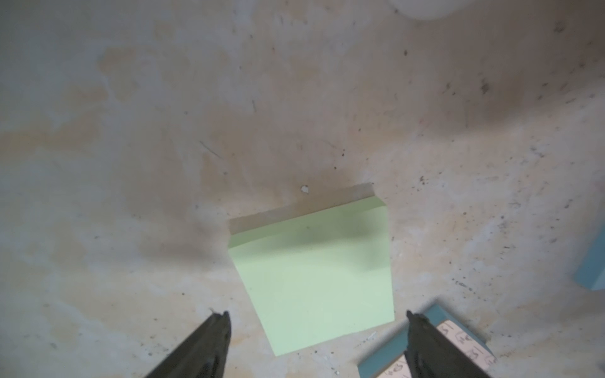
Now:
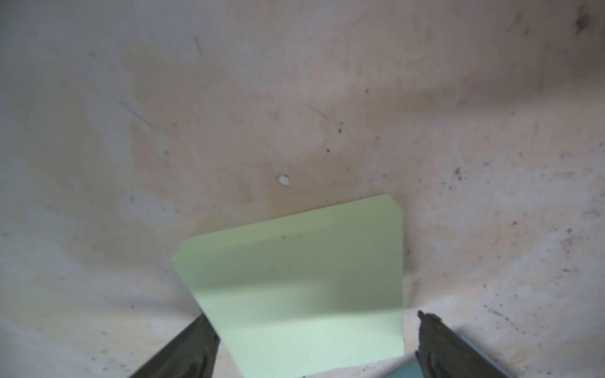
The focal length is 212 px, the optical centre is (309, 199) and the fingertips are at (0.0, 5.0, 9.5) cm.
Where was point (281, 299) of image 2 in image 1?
[304, 274]
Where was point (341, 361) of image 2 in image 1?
[347, 327]
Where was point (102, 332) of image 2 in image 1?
[154, 319]
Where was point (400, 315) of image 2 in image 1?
[390, 290]
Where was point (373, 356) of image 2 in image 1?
[371, 323]
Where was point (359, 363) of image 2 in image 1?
[361, 330]
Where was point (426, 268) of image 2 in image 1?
[406, 250]
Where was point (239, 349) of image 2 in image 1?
[270, 322]
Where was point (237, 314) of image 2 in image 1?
[271, 290]
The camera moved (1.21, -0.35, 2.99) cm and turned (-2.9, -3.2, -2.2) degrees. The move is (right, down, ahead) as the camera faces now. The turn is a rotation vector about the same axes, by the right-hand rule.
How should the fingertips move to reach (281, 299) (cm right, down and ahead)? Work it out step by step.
Same point in image 1: (304, 274)
Lens distortion: small
With the camera's turn undone = (304, 274) rotated by (2.9, 3.2, 2.2) degrees = (313, 262)
Parallax in y = 262 - 299 = -37 px
Pixels from centre = 262 - 199 = 63 px
Depth = (focal length * move down - pixels from centre * move ahead) / parallax = (212 * (-0.35) - 63 * 2.99) / (-37) = (-74.2 - 188.37) / (-37) = -262.57 / (-37) = 7.1 cm
Right of the camera ~ -0.9 cm
Down from the camera ~ 3.1 cm
Offset = (right, down, depth) - fingertips = (-0.9, 3.1, 7.1) - (0.0, 5.0, 9.5) = (-0.9, -1.9, -2.4) cm
Is that point where the fingertips would close? no
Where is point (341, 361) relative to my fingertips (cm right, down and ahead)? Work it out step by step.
Same point in image 1: (347, 327)
Lens distortion: small
With the camera's turn undone = (347, 327) rotated by (2.9, 3.2, 2.2) degrees = (353, 316)
Parallax in y = 316 - 361 = -45 px
Pixels from centre = 316 - 199 = 117 px
Depth = (focal length * move down - pixels from centre * move ahead) / parallax = (212 * (-0.35) - 117 * 2.99) / (-45) = (-74.2 - 349.83) / (-45) = -424.03 / (-45) = 9.4 cm
Right of the camera ~ 1.4 cm
Down from the camera ~ 6.8 cm
Offset = (right, down, depth) - fingertips = (1.4, 6.8, 9.4) - (0.0, 5.0, 9.5) = (1.4, 1.8, -0.1) cm
Is that point where the fingertips would close? maybe
